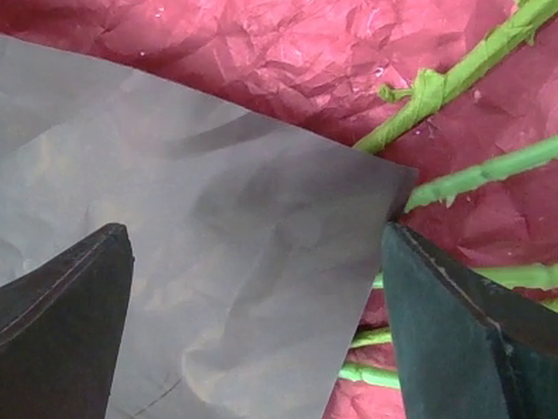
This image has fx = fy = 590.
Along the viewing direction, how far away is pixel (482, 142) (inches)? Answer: Roughly 5.7 in.
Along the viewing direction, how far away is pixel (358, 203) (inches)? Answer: Roughly 6.1 in.
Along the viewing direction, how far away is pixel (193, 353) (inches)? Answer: Roughly 7.8 in.
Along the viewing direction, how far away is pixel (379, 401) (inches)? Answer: Roughly 7.3 in.
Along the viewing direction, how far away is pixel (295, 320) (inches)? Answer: Roughly 7.0 in.
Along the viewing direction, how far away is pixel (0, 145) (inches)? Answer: Roughly 7.6 in.
